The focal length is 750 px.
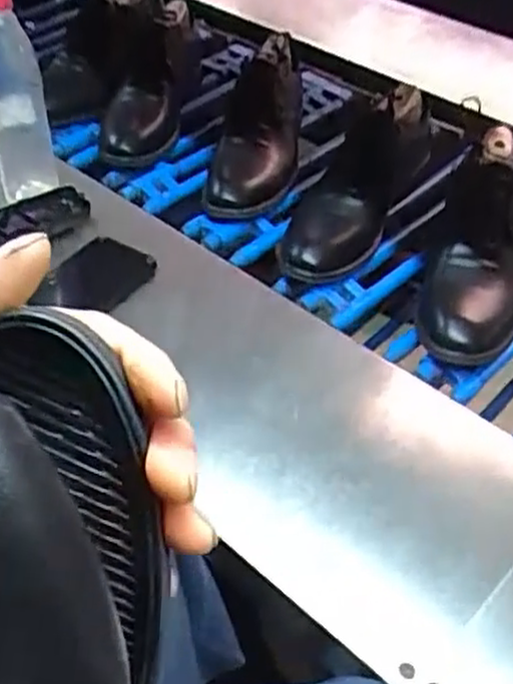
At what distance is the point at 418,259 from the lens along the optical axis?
83.0cm

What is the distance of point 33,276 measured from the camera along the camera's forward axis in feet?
0.76

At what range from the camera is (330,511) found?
57.1 centimetres

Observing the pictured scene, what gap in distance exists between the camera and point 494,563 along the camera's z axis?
54.0cm

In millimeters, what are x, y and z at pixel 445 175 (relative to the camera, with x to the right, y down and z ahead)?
(244, -215, 1005)

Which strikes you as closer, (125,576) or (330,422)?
(125,576)

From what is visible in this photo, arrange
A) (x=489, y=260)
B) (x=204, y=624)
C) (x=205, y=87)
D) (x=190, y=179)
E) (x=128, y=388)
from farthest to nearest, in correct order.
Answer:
(x=205, y=87) > (x=190, y=179) > (x=489, y=260) > (x=204, y=624) > (x=128, y=388)

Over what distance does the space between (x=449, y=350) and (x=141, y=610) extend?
50.5 centimetres

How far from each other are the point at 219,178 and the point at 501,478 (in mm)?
474

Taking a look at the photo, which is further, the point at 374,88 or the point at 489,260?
the point at 374,88

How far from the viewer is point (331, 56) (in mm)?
1149

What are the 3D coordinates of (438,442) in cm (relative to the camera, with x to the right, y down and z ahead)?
(14.6, 8.1, 60.9)

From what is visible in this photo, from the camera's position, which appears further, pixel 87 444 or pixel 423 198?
pixel 423 198

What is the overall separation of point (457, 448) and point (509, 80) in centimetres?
74.3

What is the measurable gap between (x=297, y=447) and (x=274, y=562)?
0.10 metres

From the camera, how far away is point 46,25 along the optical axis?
122.8 cm

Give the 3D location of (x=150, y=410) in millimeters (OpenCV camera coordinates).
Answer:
(-32, 20, 223)

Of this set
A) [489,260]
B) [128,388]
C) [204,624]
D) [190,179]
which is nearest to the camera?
[128,388]

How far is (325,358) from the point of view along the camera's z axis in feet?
2.17

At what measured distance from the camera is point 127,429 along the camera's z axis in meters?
0.23

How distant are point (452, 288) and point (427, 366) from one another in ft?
0.29

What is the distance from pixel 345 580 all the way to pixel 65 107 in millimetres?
803

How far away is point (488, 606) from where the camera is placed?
0.52 metres
